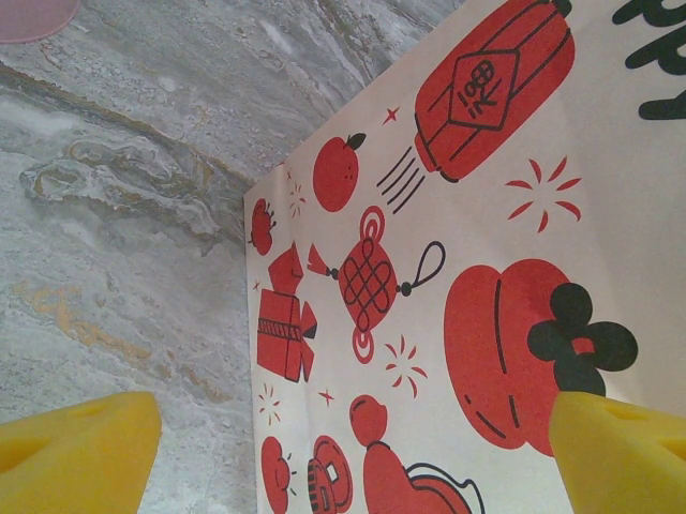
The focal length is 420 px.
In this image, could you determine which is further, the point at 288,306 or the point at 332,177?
the point at 288,306

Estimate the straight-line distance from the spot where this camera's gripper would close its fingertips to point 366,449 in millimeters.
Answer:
96

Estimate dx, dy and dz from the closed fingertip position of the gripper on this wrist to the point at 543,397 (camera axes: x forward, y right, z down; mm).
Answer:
(23, 53, 4)

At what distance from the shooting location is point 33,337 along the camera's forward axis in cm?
20.1

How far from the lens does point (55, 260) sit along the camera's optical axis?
21.3cm

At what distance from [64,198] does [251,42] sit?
188mm

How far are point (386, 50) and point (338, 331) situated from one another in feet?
1.152

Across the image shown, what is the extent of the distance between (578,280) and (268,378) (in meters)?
0.188

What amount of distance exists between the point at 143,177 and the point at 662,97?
250 mm

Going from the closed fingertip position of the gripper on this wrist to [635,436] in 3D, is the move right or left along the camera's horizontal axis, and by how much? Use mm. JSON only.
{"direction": "right", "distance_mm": 46}

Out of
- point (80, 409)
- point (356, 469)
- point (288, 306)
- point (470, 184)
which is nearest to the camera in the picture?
point (80, 409)

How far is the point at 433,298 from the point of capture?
5.85 inches

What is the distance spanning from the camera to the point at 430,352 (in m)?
0.149

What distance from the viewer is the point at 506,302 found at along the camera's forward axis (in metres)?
0.126

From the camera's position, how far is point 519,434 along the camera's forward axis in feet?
0.397

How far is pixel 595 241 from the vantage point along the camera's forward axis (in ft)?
0.351

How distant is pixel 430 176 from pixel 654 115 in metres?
0.069

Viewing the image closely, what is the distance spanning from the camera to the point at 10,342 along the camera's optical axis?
7.66 inches

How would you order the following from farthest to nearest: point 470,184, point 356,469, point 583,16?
1. point 356,469
2. point 470,184
3. point 583,16

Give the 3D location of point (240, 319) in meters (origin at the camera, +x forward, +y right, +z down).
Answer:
(0.270, -0.069, 0.040)

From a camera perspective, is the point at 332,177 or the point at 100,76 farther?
the point at 100,76

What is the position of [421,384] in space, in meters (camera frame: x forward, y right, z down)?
(0.152, 0.027, 0.046)

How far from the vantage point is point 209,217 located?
272 mm

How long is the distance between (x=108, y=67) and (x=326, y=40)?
7.84 inches

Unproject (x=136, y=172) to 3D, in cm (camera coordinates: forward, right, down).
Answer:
(24.9, -12.6, -5.1)

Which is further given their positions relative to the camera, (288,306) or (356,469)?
(288,306)

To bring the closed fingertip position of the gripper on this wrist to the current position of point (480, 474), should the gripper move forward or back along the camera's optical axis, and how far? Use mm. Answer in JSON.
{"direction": "forward", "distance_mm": 38}
